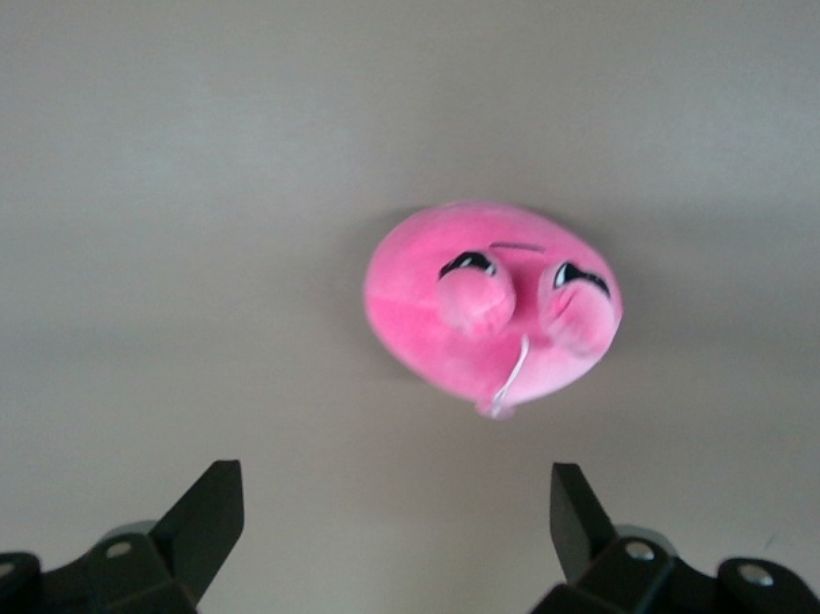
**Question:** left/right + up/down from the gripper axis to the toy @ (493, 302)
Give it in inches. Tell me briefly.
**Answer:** You'd move 1.8 inches right and 1.9 inches up.

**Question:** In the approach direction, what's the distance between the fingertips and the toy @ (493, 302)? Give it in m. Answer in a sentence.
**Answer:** The axial distance from the jaws to the toy @ (493, 302) is 0.131 meters.

